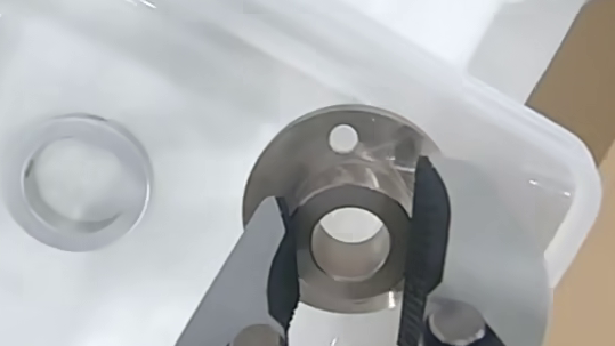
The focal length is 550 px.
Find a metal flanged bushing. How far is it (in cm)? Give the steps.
Location: (340, 167)
Edge pixels: (307, 303), (356, 105)
Size in the image = sqrt((356 - 307)**2 + (303 - 105)**2) = 204 px
Physical size ~ 4.7 cm
Distance = focal length * physical size / size in the image = 550 * 4.7 / 204 = 12.7 cm
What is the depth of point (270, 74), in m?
0.22
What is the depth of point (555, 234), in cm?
15.6
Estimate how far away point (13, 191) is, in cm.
20.9
